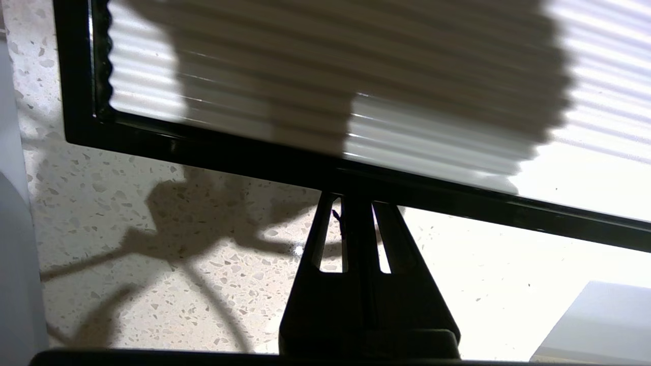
the surface at [232, 326] camera distance: 0.20 meters
the surface at [145, 277] to the surface at [57, 163] dist: 0.07 meters
greater camera distance (the surface at [191, 174], the surface at [511, 262]): the surface at [511, 262]
sensor-to-surface at [145, 277] distance: 0.18 meters
the surface at [216, 343] distance from viewpoint: 0.21 meters
3D distance between the surface at [278, 248] and the surface at [511, 262]: 0.14 meters
the surface at [278, 248] depth value: 0.18 meters
measured depth of the surface at [57, 163]: 0.15 meters
